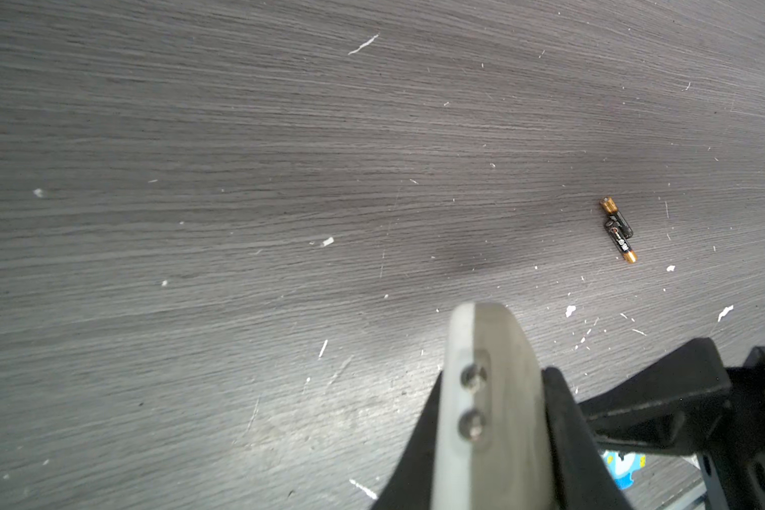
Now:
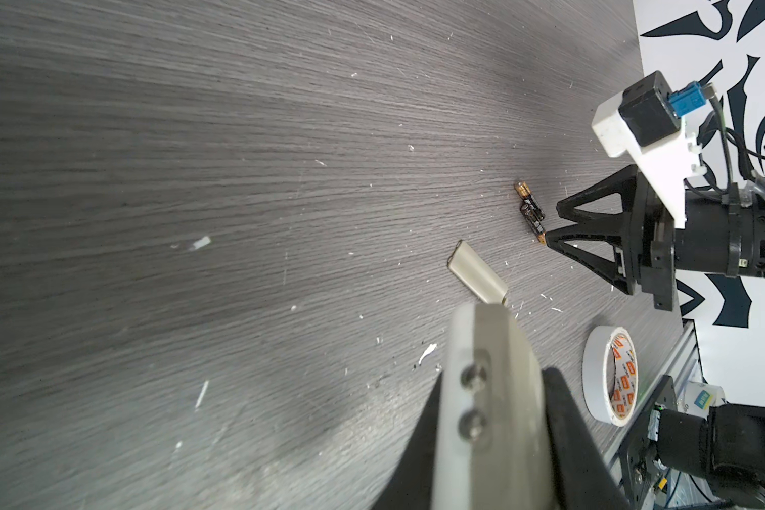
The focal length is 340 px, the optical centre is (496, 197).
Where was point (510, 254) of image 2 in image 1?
[588, 270]
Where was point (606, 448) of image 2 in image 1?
[688, 489]
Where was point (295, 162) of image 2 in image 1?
[394, 181]
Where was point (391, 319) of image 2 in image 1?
hidden
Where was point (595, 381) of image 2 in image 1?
hidden
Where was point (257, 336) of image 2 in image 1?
[359, 314]
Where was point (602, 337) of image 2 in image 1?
hidden
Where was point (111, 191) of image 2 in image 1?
[279, 204]
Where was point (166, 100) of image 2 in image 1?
[311, 139]
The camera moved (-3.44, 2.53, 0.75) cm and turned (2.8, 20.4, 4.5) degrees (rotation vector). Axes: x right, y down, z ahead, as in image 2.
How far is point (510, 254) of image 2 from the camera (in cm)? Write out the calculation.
In image 1: (588, 270)
Lens distortion: small
Corrected for the turn = (588, 270) rotated by (-2.8, -20.4, -4.5) degrees = (471, 282)
Parallax in x = 471 − 510 = -39 px
Pixels from centre = 471 − 496 = -25 px
Depth = (focal length × move right − pixels from centre × move ahead) ÷ parallax = (340 × (-3.44) − (-25) × 0.75) ÷ (-39) = (-1169.6 − (-18.75)) ÷ (-39) = -1150.85 ÷ (-39) = 29.5 cm
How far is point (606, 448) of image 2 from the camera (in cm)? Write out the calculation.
In image 1: (688, 489)
Lens distortion: small, but non-square pixels can throw off triangulation
Depth ≈ 37.2 cm
